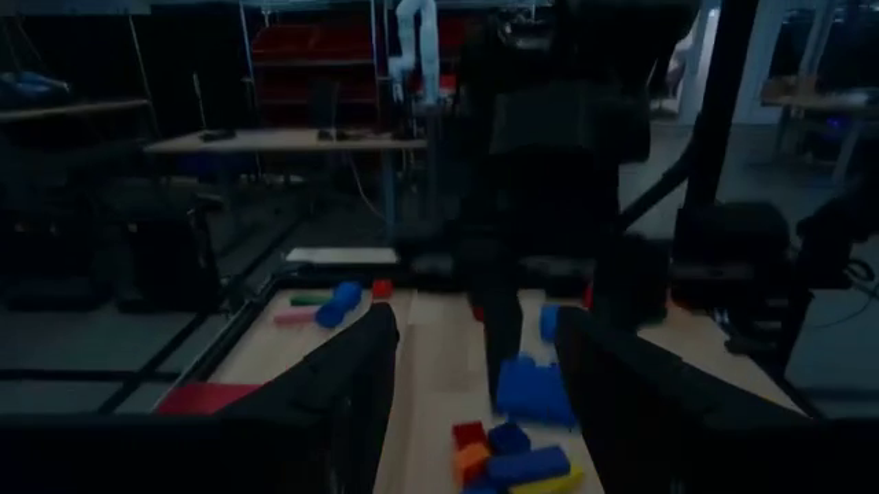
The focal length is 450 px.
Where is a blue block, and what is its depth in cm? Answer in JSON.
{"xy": [541, 464], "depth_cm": 41.6}
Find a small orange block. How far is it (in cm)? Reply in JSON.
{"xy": [471, 459], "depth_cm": 42.1}
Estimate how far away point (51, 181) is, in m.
2.848
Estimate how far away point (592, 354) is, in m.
0.086
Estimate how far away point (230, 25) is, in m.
3.677
